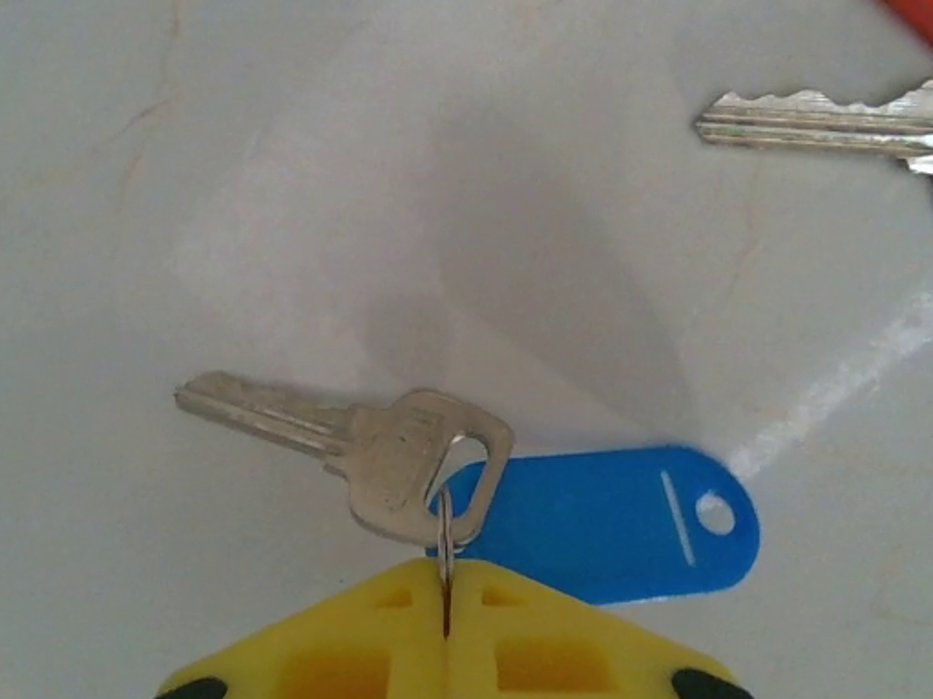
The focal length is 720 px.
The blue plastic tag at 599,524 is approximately 0.9 in in width.
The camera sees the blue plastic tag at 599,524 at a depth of 4.0 in.
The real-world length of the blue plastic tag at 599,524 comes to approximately 1.6 in.
